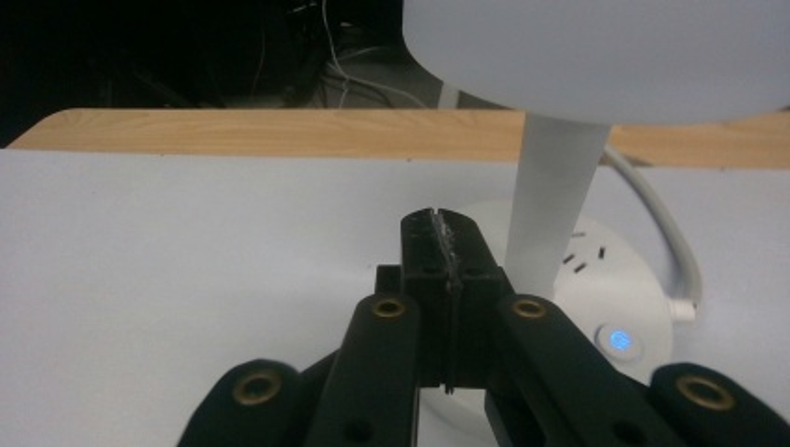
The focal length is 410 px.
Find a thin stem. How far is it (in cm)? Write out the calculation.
Pixel: (554, 196)
Endpoints: (512, 200), (578, 212)
Size in pixels = √((578 - 512)² + (212 - 200)²) = 67 px
Actual size ≈ 2.1 cm
Distance = focal length · actual size / size in pixels = 410 · 2.1 / 67 = 12.9 cm
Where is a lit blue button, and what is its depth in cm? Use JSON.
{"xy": [619, 341], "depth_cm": 15.6}
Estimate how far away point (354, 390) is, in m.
0.054
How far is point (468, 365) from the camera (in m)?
0.080
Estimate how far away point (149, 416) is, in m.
0.183
